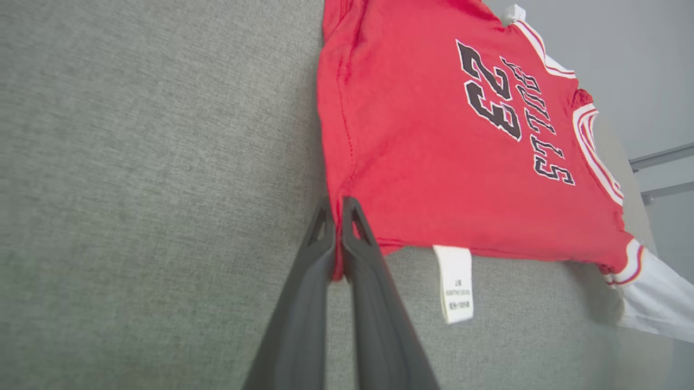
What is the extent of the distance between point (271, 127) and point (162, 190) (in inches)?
2.41

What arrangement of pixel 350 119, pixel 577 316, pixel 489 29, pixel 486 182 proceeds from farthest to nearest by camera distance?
pixel 489 29 → pixel 577 316 → pixel 486 182 → pixel 350 119

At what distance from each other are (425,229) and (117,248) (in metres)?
0.151

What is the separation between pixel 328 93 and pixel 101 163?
0.114 metres

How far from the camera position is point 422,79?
20.9 centimetres

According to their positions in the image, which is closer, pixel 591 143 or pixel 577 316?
pixel 577 316

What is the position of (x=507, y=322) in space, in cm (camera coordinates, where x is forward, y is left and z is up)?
(19.5, -12.2, -10.3)

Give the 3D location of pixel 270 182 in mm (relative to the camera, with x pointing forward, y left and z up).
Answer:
(140, 40, 2)

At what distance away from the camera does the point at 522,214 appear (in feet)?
0.687

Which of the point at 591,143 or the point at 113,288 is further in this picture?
the point at 591,143

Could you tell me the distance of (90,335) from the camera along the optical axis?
99 mm

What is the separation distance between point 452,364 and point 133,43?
0.847 ft

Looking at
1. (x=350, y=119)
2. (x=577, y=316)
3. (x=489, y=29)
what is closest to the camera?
(x=350, y=119)

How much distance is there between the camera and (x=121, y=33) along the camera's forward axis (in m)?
0.125

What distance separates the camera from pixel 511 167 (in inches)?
8.98

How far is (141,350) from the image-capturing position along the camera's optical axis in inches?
4.15

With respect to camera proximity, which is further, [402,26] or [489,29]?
[489,29]

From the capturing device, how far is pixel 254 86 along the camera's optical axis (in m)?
0.148

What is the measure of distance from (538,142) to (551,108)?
9.5cm

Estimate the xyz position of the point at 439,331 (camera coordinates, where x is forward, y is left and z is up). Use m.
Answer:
(0.167, -0.060, -0.092)

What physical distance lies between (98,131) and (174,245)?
0.061m

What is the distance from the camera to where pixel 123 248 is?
0.110m

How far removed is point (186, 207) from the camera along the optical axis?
0.122 metres
